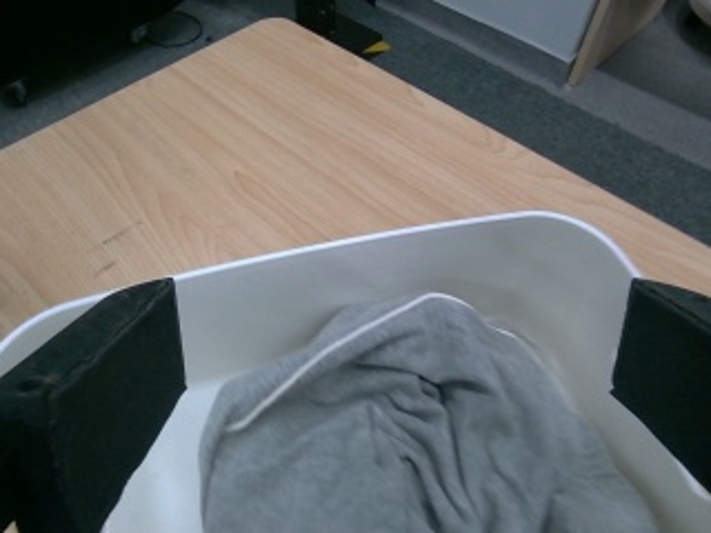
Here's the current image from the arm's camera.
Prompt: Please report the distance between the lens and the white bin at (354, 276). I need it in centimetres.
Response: Around 23.6 centimetres.

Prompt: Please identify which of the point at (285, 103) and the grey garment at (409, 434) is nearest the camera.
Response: The grey garment at (409, 434) is the nearer one.

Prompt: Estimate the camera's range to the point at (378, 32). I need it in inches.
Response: The point at (378, 32) sits about 62.7 inches away.

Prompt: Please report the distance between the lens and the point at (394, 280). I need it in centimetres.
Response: I'd estimate 24.6 centimetres.

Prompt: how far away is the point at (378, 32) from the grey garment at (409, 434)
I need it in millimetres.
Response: Around 1602 millimetres.

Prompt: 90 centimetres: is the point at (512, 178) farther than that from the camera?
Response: no

